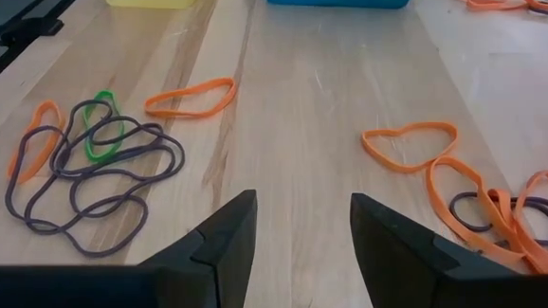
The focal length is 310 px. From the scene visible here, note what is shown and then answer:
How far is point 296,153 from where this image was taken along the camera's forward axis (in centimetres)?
22.0

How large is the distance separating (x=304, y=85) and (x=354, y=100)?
0.044 m

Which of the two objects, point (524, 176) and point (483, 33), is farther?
point (483, 33)

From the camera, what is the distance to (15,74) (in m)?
0.290

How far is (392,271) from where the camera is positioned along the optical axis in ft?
0.249

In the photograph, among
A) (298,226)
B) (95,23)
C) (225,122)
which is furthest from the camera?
(95,23)

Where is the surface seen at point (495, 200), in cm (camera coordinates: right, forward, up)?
(13.4, 18.3, -2.8)

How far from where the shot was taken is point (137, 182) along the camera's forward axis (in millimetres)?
207

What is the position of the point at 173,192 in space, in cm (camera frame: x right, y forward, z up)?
(-6.5, 20.2, -2.5)

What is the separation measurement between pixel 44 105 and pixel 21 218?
4.25 inches

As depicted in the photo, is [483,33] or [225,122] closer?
[225,122]

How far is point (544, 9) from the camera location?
1.101ft

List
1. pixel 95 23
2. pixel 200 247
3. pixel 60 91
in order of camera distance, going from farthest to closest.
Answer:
pixel 95 23
pixel 60 91
pixel 200 247

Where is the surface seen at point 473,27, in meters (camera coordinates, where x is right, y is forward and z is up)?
(0.212, 0.320, 0.134)

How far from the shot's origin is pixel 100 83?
277mm

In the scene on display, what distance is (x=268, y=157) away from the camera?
21.8 centimetres

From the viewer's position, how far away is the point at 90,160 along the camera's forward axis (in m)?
0.220

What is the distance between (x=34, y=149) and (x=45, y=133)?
1.6 cm

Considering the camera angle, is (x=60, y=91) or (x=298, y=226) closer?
(x=298, y=226)

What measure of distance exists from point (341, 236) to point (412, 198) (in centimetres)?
5.4

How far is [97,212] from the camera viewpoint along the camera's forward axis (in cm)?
19.4

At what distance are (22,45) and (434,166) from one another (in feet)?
1.347

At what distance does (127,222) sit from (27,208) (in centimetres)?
6.7
